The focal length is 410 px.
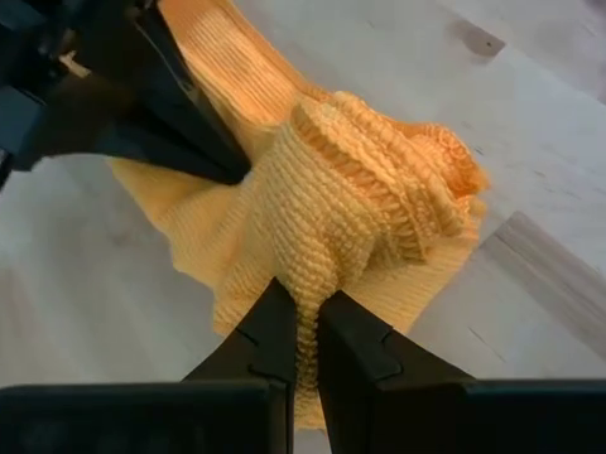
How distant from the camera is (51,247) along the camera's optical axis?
0.635ft

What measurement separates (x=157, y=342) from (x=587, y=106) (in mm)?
182

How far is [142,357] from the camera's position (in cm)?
16.9

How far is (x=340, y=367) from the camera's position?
0.072 meters

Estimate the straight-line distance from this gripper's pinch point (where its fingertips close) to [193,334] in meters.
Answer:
0.077

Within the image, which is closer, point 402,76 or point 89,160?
point 402,76

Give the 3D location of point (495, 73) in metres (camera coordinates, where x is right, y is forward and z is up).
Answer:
(0.070, 0.155, 0.056)

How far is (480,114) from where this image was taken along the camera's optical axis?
0.503 ft

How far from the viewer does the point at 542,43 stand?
15.3 cm

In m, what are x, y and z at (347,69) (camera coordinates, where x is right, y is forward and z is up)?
(0.018, 0.171, 0.065)

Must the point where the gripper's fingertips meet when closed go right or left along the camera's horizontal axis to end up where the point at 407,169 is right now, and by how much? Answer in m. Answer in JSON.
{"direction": "right", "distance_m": 0.020}

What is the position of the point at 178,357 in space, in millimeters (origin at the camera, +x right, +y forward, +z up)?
(-51, 165, -54)

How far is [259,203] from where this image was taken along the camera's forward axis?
0.315 ft

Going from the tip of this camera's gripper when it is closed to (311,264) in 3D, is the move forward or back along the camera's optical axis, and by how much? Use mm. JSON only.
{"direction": "back", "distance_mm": 23}

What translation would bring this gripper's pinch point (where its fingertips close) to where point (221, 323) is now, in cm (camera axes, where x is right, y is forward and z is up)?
(-2.6, 0.5, -0.8)

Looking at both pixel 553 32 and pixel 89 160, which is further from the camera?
pixel 89 160

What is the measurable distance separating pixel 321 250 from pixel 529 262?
8.8 centimetres

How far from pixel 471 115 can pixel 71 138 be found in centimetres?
14.2

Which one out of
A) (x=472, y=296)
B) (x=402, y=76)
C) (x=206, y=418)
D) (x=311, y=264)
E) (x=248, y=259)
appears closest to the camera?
(x=206, y=418)

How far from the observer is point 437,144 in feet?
0.329

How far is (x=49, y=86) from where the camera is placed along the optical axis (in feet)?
0.418

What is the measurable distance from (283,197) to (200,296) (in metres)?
0.093

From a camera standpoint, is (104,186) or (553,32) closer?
(553,32)

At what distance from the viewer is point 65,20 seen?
0.118 m

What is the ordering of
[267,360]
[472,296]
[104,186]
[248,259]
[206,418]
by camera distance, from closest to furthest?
1. [206,418]
2. [267,360]
3. [248,259]
4. [472,296]
5. [104,186]

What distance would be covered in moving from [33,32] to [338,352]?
0.123m
